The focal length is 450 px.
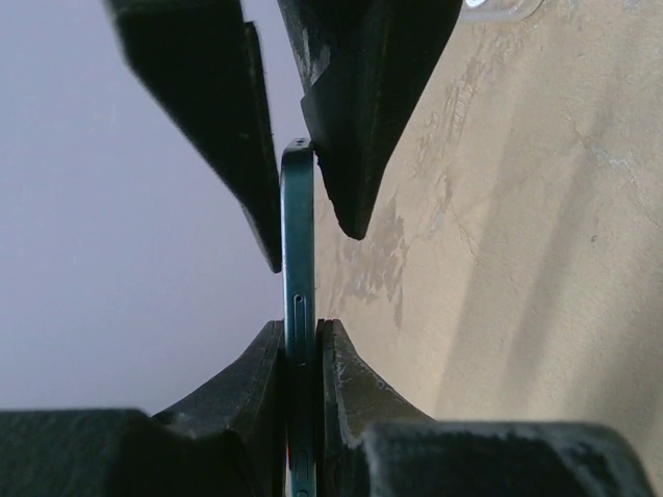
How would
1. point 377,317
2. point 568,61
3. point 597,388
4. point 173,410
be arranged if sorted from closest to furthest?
point 173,410
point 597,388
point 568,61
point 377,317

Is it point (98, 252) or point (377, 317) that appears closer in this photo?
point (377, 317)

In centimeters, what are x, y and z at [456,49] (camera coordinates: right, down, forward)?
(9.2, -14.7, 32.9)

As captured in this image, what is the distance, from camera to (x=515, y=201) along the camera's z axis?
0.241 metres

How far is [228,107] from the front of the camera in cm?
8.8

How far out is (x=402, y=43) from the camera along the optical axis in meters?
0.096

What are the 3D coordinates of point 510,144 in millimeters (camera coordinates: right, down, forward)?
(101, -59, 253)

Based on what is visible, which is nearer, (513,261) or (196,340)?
(513,261)

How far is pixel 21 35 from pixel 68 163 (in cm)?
15.3

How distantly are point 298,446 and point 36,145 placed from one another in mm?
606

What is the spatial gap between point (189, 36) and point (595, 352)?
0.186 metres

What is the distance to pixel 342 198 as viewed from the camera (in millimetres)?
134

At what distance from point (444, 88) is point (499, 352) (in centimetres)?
20.2

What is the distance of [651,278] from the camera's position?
0.539 feet

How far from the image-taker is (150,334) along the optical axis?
0.669 metres

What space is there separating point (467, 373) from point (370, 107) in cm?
19.4

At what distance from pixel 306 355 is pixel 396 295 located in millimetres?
249

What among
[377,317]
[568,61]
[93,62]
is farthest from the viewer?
[93,62]

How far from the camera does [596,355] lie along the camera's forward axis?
0.180 metres

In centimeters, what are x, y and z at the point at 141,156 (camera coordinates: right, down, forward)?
(-25.6, -12.4, 59.9)

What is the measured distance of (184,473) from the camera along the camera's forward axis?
4.6cm

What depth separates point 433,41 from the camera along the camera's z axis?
99 millimetres

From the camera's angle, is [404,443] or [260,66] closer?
[404,443]
